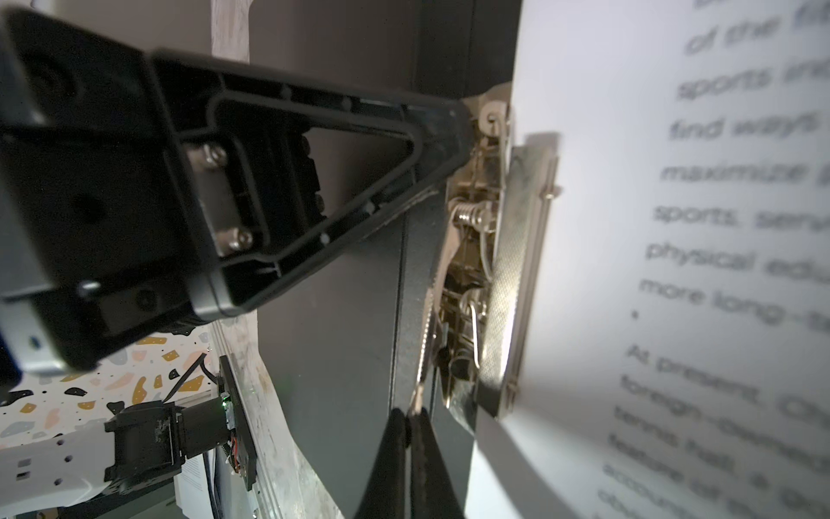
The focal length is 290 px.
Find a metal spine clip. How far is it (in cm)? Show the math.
Position in the image: (502, 269)
Edge pixels: (441, 250), (536, 267)
Size in pixels = sqrt((536 - 441)^2 + (267 - 250)^2) = 97 px
True size ≈ 2.6 cm
Distance from the camera = focal length * true size / size in pixels = 290 * 2.6 / 97 = 7.8 cm
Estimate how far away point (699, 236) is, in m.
0.051
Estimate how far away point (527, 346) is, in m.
0.076
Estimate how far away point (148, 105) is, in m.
0.068
